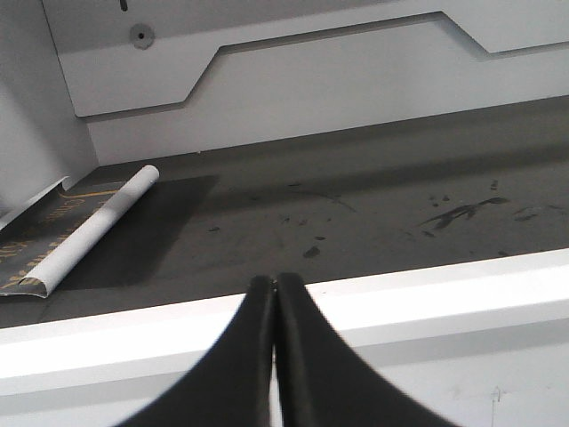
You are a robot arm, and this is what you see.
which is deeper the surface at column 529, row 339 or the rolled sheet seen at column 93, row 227 rolled sheet seen at column 93, row 227
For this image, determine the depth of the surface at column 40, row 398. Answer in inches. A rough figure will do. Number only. 15
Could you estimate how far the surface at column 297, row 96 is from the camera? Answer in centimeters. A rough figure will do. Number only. 106
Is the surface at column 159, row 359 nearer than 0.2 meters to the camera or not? No
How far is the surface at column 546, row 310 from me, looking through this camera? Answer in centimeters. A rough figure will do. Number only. 35
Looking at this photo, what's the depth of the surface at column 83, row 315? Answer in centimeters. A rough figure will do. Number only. 46
